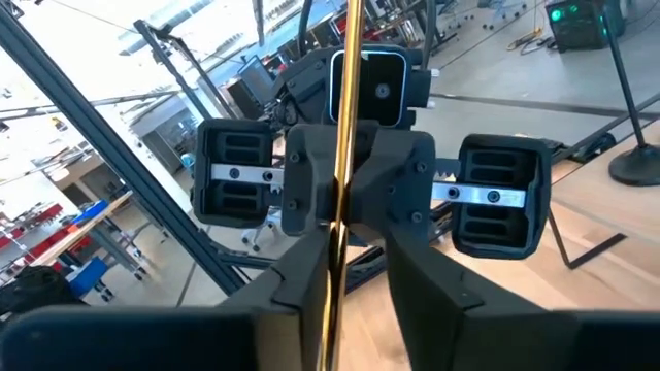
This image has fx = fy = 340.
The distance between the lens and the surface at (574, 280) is 0.5 m.
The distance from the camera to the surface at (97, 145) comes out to 0.6 m.
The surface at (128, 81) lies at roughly 4.3 m from the camera.
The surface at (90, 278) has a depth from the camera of 3.7 m.
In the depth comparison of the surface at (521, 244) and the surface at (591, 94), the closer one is the surface at (521, 244).
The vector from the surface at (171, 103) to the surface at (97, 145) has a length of 4.5 m.
